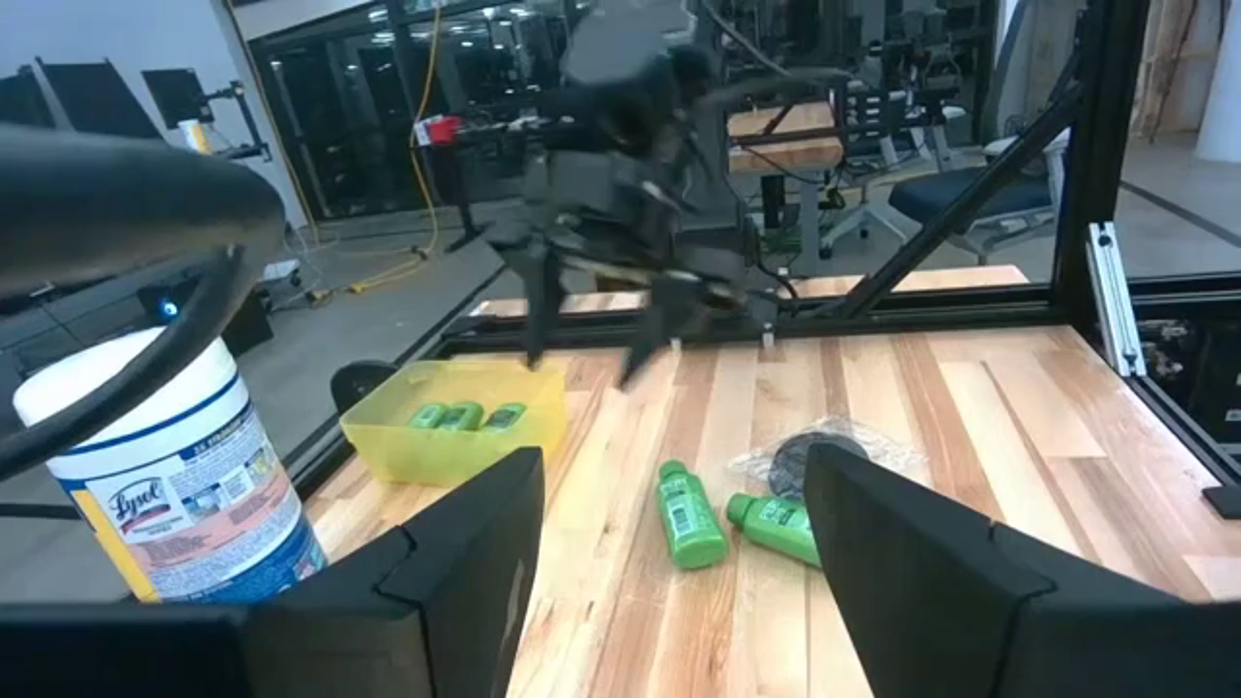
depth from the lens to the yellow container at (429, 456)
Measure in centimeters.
Close to 55.8 cm.
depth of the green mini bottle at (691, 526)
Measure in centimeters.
Close to 43.8 cm.
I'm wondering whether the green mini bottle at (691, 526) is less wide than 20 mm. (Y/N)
N
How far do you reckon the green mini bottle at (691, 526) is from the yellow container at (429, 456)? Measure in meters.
The distance is about 0.252 m.
